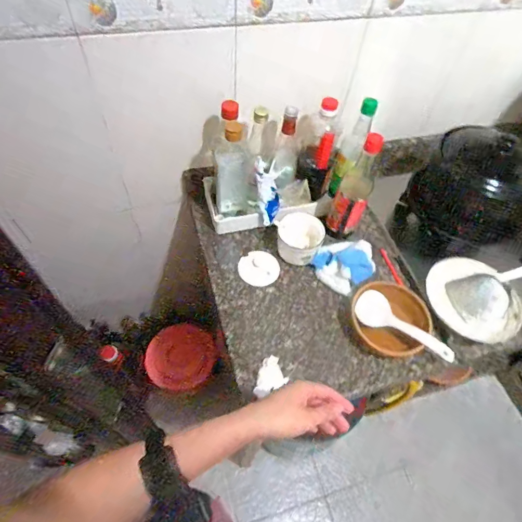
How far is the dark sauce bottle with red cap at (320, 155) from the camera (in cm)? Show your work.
Edge pixels: (337, 99), (312, 199)
True size ≈ 22.0 cm
Size in the image = √((337 − 312)² + (199 − 99)²) = 103 px
Focal length ≈ 370 px
Distance = focal length × true size / size in the image = 370 × 22.0 / 103 = 79.0 cm
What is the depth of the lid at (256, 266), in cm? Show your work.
Edge pixels: (237, 269), (280, 269)
True size ≈ 8.9 cm
Size in the image = 280 − 237 = 43 px
Distance = focal length × true size / size in the image = 370 × 8.9 / 43 = 76.6 cm
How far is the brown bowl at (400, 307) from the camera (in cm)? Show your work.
Edge pixels: (349, 320), (432, 320)
True size ≈ 15.6 cm
Size in the image = 432 − 349 = 83 px
Distance = focal length × true size / size in the image = 370 × 15.6 / 83 = 69.5 cm
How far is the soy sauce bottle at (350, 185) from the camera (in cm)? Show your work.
Edge pixels: (379, 133), (335, 237)
True size ≈ 22.5 cm
Size in the image = √((379 − 335)² + (237 − 133)²) = 113 px
Distance = focal length × true size / size in the image = 370 × 22.5 / 113 = 73.7 cm
